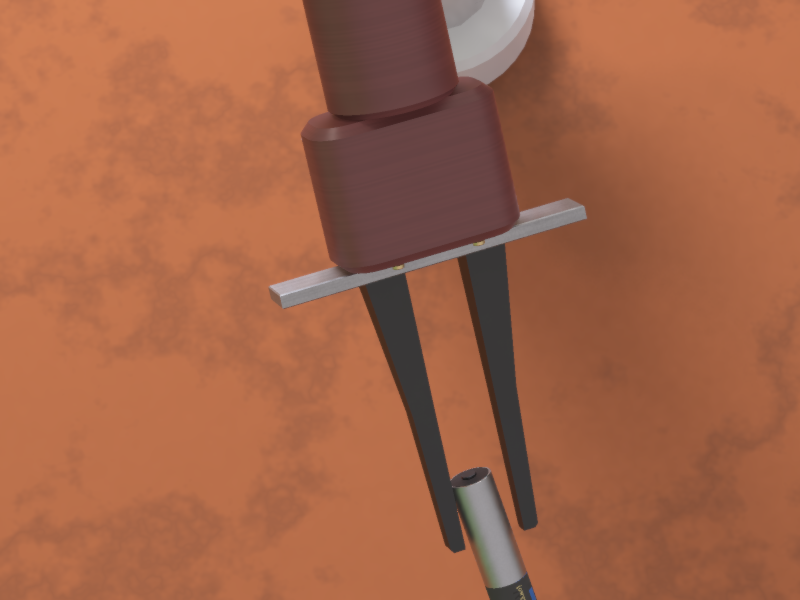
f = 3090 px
The depth of the battery near x=491, y=535 is 1.25 m.
Seen from the camera, of pixel x=148, y=146 and pixel x=531, y=218 the further one is pixel x=148, y=146.
Seen from the camera, pixel x=526, y=195 lies at a depth of 1.62 m.
A straight line from the battery near x=491, y=535 to pixel x=526, y=195 would be 0.39 m long.
Looking through the camera, pixel x=645, y=263 is about 1.60 m away.
